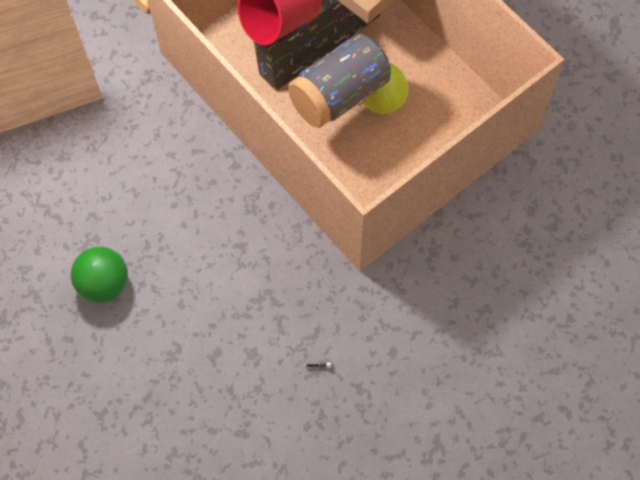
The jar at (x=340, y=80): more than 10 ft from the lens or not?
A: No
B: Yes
A: No
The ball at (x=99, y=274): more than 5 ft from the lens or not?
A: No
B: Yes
A: No
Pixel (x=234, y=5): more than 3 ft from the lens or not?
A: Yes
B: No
A: Yes
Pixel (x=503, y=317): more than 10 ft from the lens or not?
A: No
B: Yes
A: No
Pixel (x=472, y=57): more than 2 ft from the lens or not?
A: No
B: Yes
B: Yes
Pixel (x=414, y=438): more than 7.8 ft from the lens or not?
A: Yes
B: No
B: No
